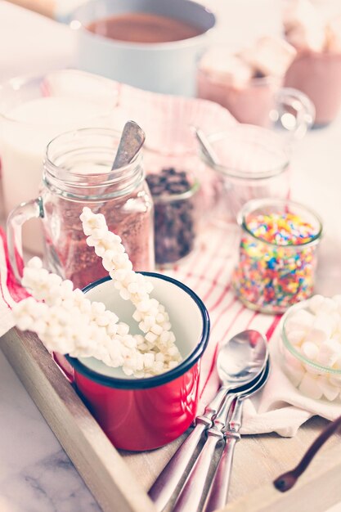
I'd like to know the width of the glass jar of sprinkle at (276, 254). [mm] A rough figure will do. Write numbers in words. fifty-three millimetres
open gripper how much for the mason jar with handle at (92, 190)? [mm] A rough figure will do. Write numbers in words. seventy-six millimetres
How broad is the spoon bowl at (242, 358)? [mm] A rough figure will do. Write numbers in words. twenty-nine millimetres
